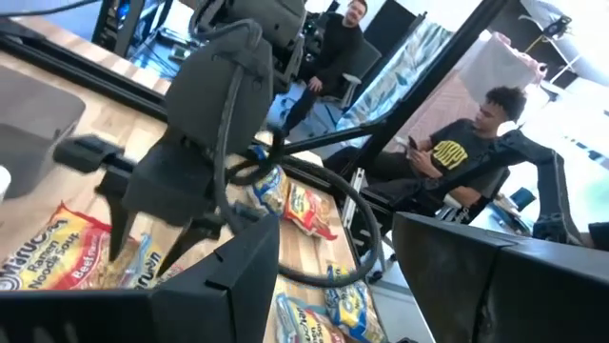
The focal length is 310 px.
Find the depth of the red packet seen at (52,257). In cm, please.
30.1
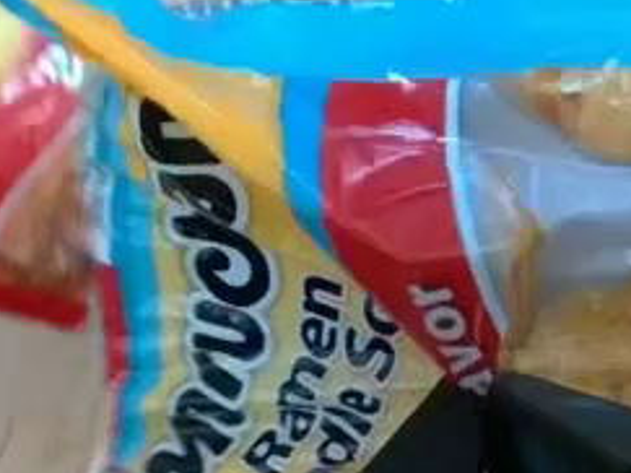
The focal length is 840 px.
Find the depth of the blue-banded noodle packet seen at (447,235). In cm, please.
9.6
